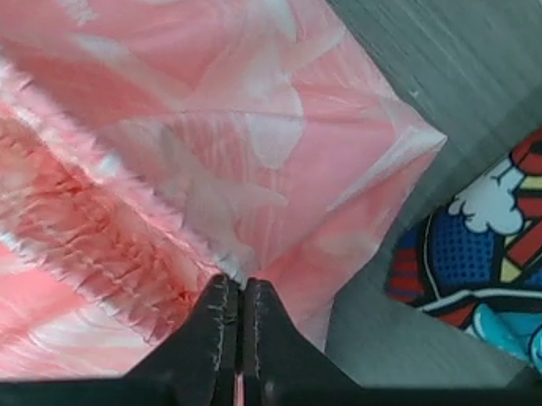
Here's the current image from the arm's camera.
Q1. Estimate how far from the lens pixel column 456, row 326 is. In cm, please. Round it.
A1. Around 23 centimetres.

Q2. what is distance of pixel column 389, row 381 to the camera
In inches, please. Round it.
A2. I'd say 10 inches.

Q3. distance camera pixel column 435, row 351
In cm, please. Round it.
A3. The depth is 25 centimetres.

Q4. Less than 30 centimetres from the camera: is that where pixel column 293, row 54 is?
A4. Yes

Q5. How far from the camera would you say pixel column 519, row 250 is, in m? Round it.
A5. Looks like 0.21 metres.

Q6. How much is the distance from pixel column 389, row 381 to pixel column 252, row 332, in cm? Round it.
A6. Around 16 centimetres.

